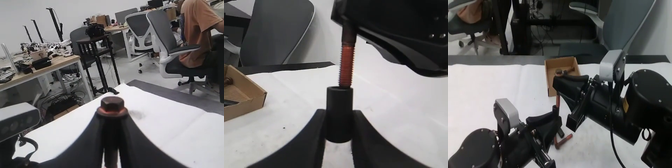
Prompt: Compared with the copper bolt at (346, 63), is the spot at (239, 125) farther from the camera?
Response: yes

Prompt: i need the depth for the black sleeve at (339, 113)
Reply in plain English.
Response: Roughly 4.2 in from the viewpoint.

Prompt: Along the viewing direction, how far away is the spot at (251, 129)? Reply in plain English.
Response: Approximately 13.1 in.

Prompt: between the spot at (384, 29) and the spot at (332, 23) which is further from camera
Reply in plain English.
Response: The spot at (332, 23) is further away.

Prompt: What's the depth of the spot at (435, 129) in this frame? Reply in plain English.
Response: Roughly 22.2 in.

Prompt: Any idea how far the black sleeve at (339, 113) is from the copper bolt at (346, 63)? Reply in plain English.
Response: Close to 1.3 in.

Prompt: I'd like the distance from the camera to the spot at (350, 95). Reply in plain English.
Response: Looks like 4.4 in.

